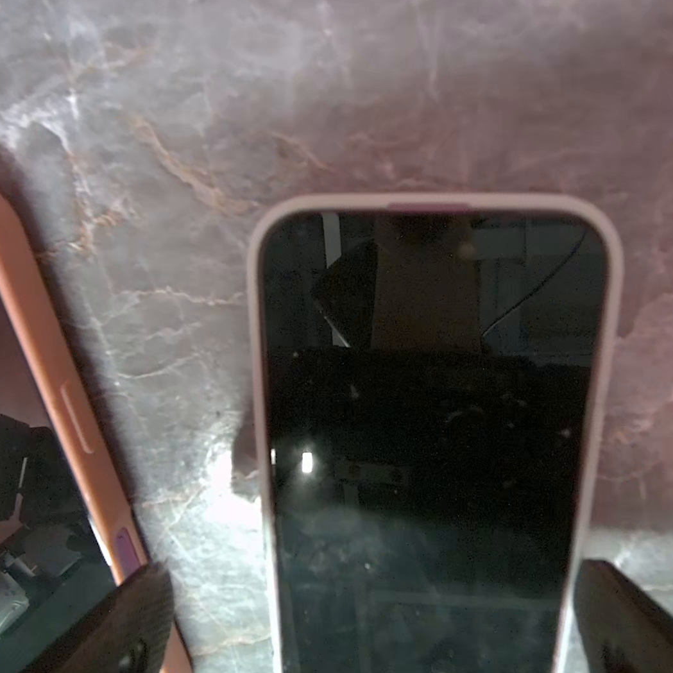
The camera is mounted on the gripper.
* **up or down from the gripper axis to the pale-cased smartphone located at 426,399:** up
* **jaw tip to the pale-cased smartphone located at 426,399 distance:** 4.1 cm
